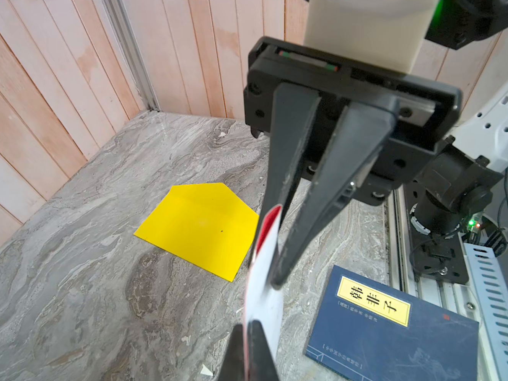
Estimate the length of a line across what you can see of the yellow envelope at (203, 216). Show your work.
True size: about 17.2 cm
Endpoints: (183, 258), (220, 182)
Size in pixels = sqrt((220 - 183)^2 + (258 - 182)^2) = 85 px
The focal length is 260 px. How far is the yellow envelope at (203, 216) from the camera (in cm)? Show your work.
Depth = focal length * true size / size in pixels = 260 * 17.2 / 85 = 52.6 cm
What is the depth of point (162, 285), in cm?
42.3
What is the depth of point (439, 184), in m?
0.358
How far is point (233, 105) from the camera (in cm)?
79.6
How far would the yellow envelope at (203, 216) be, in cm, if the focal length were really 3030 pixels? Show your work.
Depth = focal length * true size / size in pixels = 3030 * 17.2 / 85 = 613.1 cm
